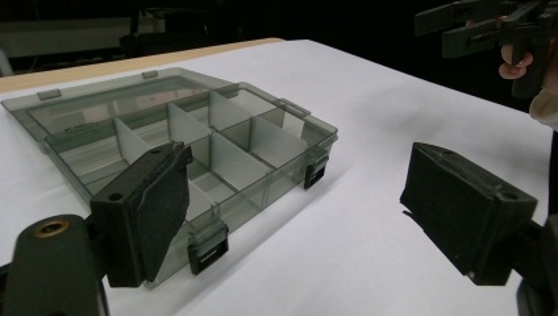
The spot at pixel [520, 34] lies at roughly 9.4 in from the camera.
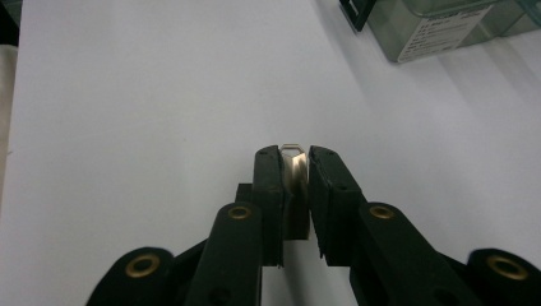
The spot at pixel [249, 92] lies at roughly 5.4 in from the camera.
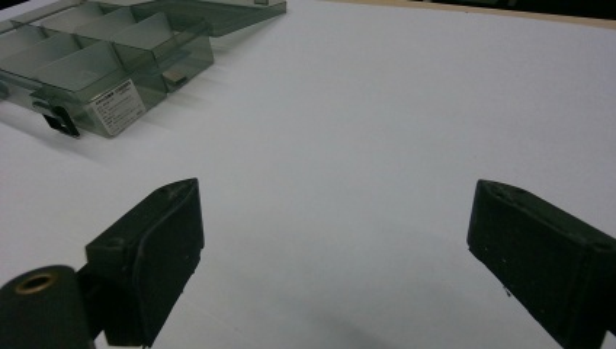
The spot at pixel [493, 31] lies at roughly 12.2 in from the camera.
